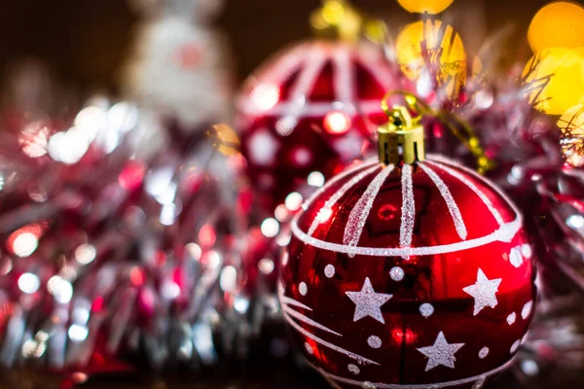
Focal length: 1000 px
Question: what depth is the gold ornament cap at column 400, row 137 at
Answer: 0.243 m

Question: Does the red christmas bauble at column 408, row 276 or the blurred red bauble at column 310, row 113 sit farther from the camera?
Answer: the blurred red bauble

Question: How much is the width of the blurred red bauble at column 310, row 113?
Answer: 0.055 m

